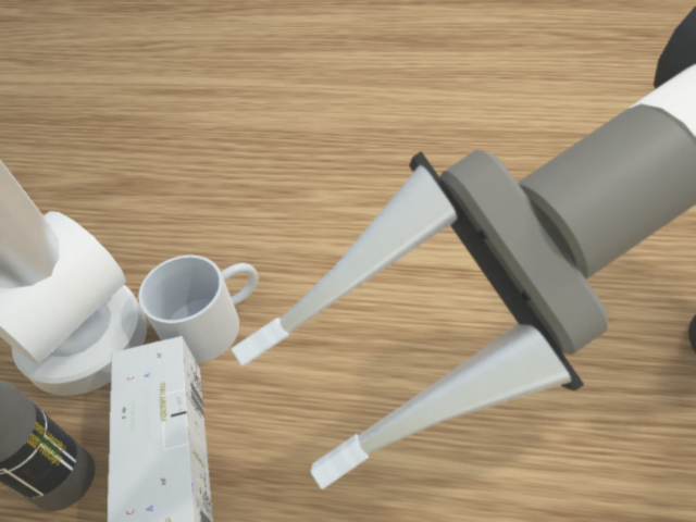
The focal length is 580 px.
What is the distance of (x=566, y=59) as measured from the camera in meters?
0.916

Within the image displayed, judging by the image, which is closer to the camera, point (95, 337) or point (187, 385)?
point (187, 385)

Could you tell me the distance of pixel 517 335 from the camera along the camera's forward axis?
26.6 cm

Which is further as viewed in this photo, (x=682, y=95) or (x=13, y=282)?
(x=13, y=282)

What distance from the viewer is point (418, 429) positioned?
0.871 ft

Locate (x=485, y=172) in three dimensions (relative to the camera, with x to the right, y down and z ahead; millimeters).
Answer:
(63, -41, 265)

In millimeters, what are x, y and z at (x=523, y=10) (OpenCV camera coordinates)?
(309, -441, 1019)

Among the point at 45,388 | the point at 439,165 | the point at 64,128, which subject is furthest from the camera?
the point at 64,128

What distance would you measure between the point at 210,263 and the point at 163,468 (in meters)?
0.207

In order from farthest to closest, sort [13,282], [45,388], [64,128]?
[64,128] → [45,388] → [13,282]

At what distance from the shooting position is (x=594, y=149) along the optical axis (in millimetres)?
266

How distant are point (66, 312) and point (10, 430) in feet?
0.427

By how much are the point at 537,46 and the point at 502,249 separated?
80.1 cm

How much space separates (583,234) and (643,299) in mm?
432

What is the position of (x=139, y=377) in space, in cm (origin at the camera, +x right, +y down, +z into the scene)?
(-19.2, 10.8, 53.3)

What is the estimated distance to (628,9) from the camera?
0.996 m

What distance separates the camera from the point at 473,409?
0.866 feet

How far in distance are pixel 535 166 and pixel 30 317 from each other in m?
0.612

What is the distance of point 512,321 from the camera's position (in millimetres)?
620

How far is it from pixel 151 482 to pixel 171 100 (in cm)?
63.9

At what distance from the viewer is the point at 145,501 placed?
46.1cm

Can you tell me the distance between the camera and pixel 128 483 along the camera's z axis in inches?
18.57

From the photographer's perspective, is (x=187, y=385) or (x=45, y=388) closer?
(x=187, y=385)
